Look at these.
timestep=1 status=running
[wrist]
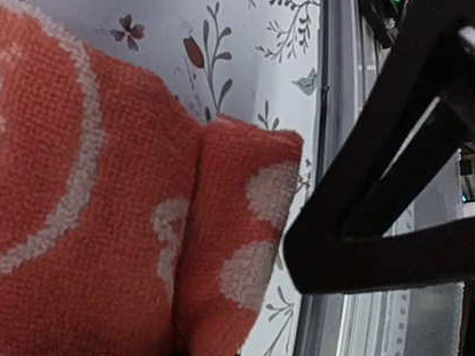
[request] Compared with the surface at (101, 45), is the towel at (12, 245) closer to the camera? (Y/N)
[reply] Y
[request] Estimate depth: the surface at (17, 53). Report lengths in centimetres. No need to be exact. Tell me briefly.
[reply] Around 6 cm.
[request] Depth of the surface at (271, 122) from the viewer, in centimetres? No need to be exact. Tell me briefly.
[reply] 15 cm from the camera.
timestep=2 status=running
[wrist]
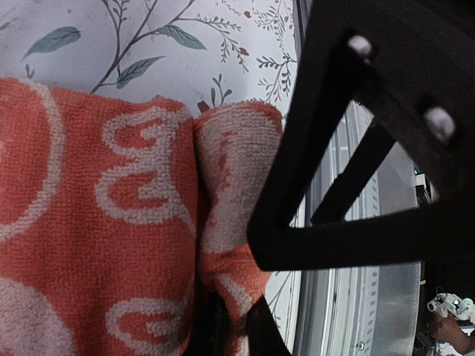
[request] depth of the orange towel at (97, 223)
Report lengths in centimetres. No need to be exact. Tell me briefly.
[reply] 7 cm, roughly.
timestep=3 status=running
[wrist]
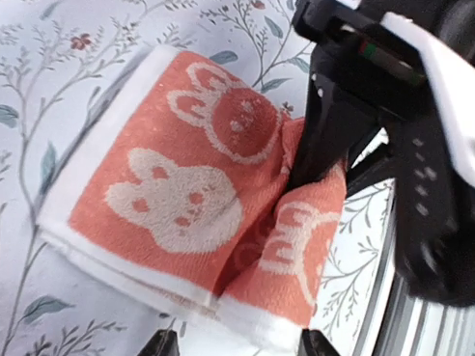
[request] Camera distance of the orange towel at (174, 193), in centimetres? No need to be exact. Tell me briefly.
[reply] About 16 cm.
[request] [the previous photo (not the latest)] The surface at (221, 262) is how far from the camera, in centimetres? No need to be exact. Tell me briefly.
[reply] Around 8 cm.
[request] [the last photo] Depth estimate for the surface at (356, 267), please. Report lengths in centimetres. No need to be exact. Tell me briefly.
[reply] Maybe 20 cm.
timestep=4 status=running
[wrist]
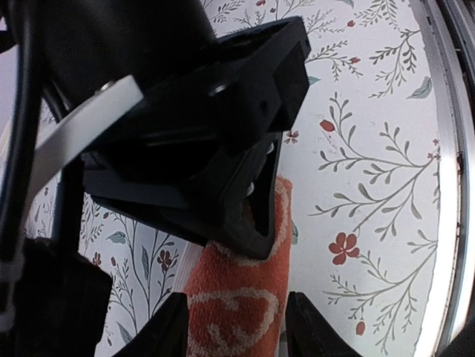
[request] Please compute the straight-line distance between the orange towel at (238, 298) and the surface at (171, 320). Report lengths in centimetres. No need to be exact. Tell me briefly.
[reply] ~4 cm
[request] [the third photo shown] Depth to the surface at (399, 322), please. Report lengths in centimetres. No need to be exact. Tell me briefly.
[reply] I'd estimate 21 cm.
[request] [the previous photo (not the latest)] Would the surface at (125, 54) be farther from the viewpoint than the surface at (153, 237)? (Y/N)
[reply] Y
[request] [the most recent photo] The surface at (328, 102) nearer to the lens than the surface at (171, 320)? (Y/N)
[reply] N
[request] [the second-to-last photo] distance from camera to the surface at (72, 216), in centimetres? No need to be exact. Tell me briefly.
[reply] The depth is 14 cm.
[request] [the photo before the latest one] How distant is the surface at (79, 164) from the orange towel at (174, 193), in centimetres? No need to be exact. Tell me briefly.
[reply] Roughly 5 cm.
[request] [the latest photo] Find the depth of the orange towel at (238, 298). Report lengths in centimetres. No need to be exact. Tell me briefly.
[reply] 11 cm or so.
